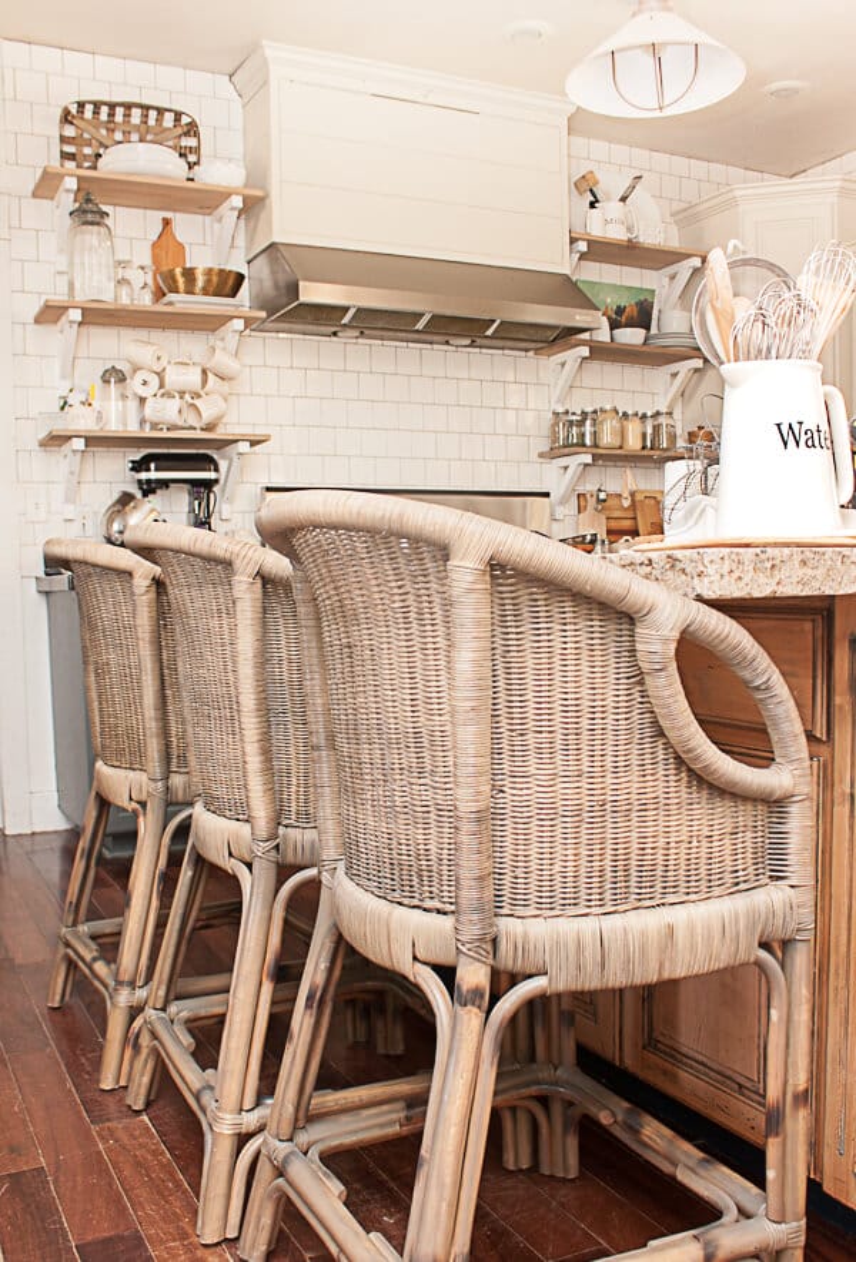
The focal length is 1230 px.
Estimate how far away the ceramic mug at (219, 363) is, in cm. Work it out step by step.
Edge pixels: (205, 352), (238, 376)
True size ≈ 15.8 cm
Apparent size = √((238 − 205)² + (376 − 352)²) = 41 px
Depth = focal length × true size ÷ apparent size = 1230 × 15.8 ÷ 41 = 474.0 cm
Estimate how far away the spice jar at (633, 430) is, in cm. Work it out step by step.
Edge pixels: (632, 413), (632, 452)
True size ≈ 17.4 cm
Apparent size = 452 − 413 = 39 px
Depth = focal length × true size ÷ apparent size = 1230 × 17.4 ÷ 39 = 548.8 cm
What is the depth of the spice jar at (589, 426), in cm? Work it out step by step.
Edge pixels: (588, 410), (588, 447)
True size ≈ 16.3 cm
Apparent size = 447 − 410 = 37 px
Depth = focal length × true size ÷ apparent size = 1230 × 16.3 ÷ 37 = 541.9 cm
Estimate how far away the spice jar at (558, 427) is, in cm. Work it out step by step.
Edge pixels: (559, 410), (558, 448)
True size ≈ 16.7 cm
Apparent size = √((559 − 558)² + (448 − 410)²) = 38 px
Depth = focal length × true size ÷ apparent size = 1230 × 16.7 ÷ 38 = 540.6 cm
